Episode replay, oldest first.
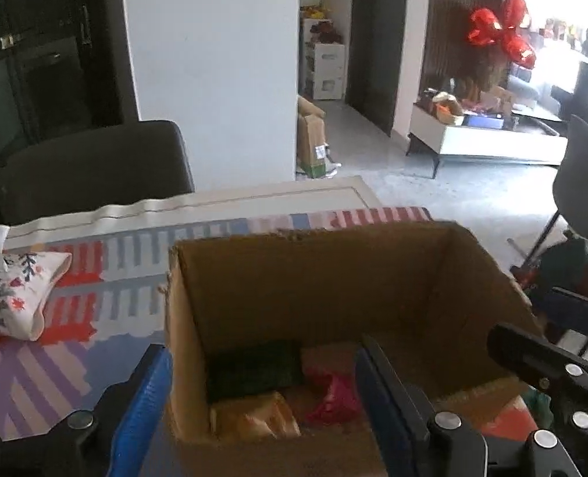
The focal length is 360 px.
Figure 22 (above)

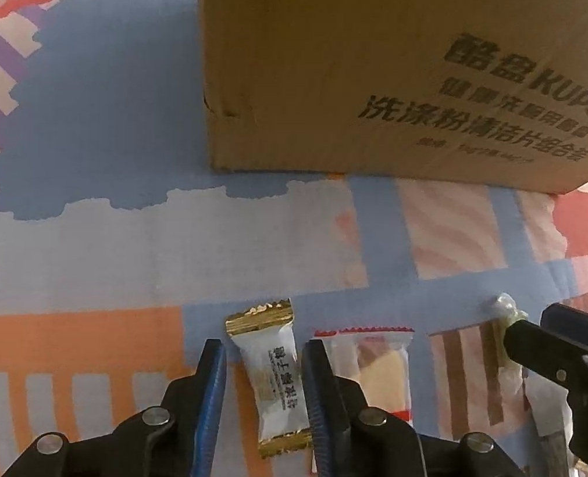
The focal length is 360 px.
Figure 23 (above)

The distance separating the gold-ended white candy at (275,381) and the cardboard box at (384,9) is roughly twelve centimetres.
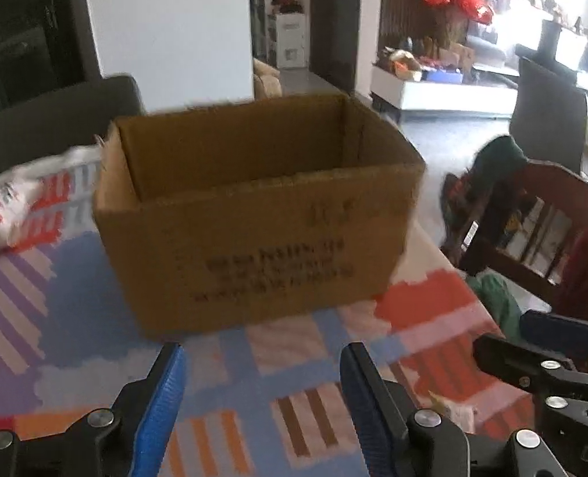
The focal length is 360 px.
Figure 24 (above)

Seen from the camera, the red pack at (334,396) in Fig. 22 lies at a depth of twenty-six centimetres.
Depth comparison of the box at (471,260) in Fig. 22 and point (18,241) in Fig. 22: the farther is point (18,241) in Fig. 22.
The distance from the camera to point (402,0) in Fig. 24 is two hundred two centimetres.
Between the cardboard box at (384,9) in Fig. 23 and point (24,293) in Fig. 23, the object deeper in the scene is point (24,293) in Fig. 23.
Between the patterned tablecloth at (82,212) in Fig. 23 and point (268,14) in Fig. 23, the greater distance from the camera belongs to the patterned tablecloth at (82,212) in Fig. 23.
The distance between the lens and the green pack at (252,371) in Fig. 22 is thirty centimetres.
